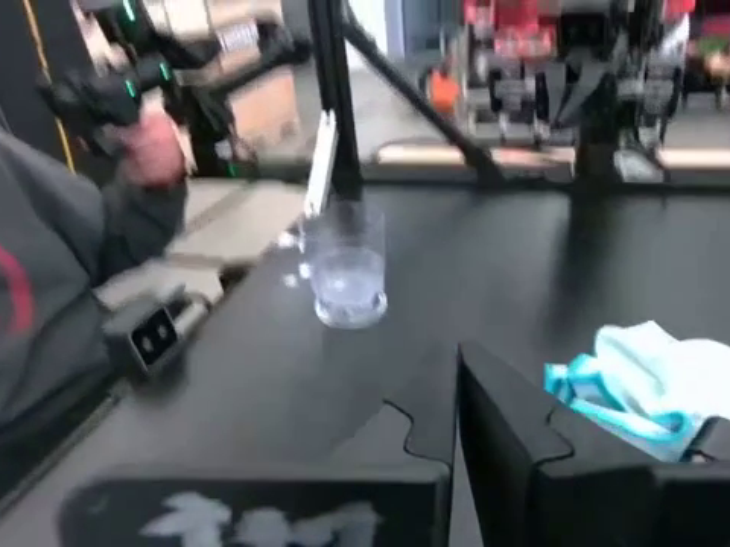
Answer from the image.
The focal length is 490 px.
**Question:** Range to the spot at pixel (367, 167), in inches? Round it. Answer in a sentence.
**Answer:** Relative to the camera, the spot at pixel (367, 167) sits at a depth of 28 in.

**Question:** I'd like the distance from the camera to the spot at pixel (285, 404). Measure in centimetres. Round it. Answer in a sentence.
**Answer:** Relative to the camera, the spot at pixel (285, 404) sits at a depth of 36 cm.

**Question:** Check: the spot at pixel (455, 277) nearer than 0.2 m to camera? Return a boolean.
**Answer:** False

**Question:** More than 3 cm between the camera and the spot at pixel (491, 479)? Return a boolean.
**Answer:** True

